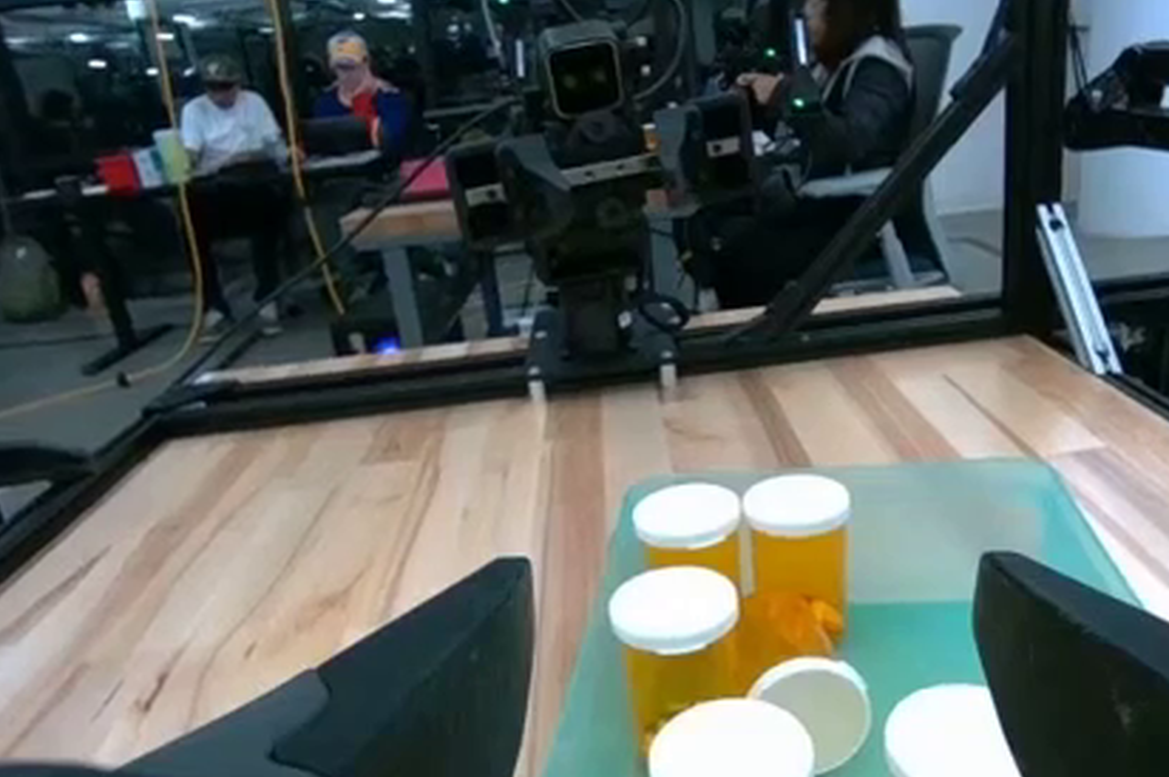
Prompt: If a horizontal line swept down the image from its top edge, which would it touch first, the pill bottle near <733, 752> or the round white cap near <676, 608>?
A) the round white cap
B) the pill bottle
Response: A)

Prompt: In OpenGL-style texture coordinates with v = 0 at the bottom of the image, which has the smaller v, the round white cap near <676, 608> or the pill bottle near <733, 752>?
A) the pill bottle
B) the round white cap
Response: A)

